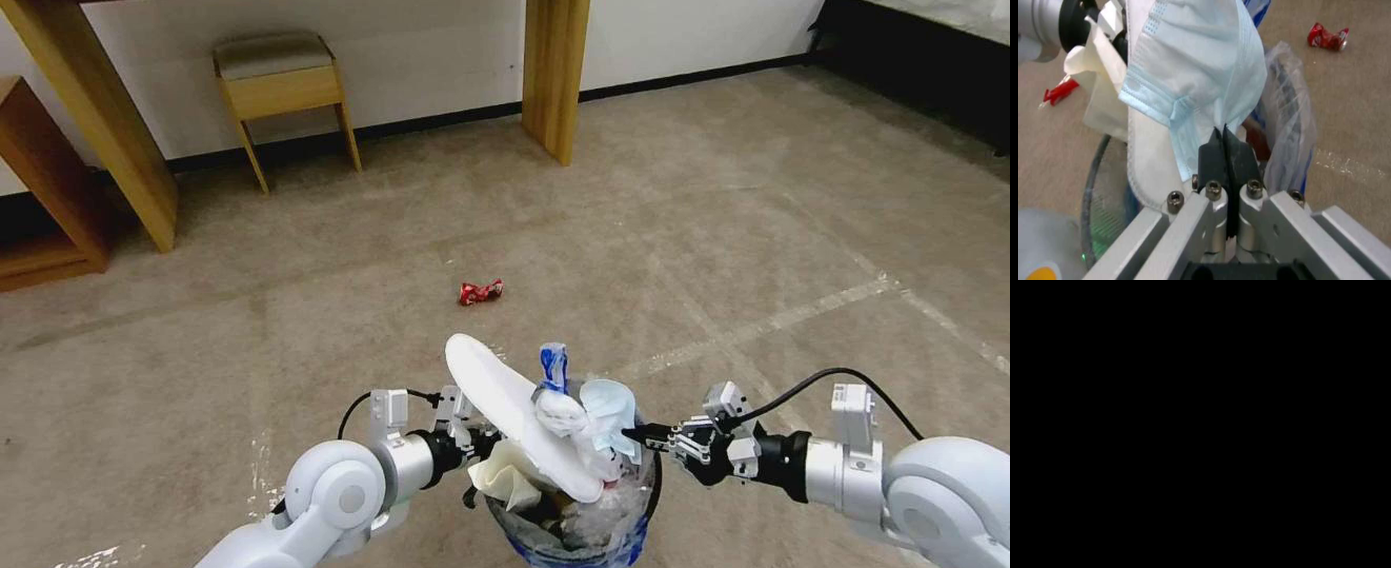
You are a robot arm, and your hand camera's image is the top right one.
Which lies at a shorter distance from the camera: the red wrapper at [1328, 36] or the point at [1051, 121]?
The nearer one is the red wrapper at [1328, 36].
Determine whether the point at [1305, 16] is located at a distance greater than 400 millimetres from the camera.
yes
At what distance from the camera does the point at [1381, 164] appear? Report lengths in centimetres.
About 46.9 centimetres.
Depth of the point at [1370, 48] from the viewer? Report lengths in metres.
Somewhere near 0.632 metres.
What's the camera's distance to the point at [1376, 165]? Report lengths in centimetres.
I'd say 47.0 centimetres.
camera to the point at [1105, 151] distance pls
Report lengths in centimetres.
I'd say 23.9 centimetres.
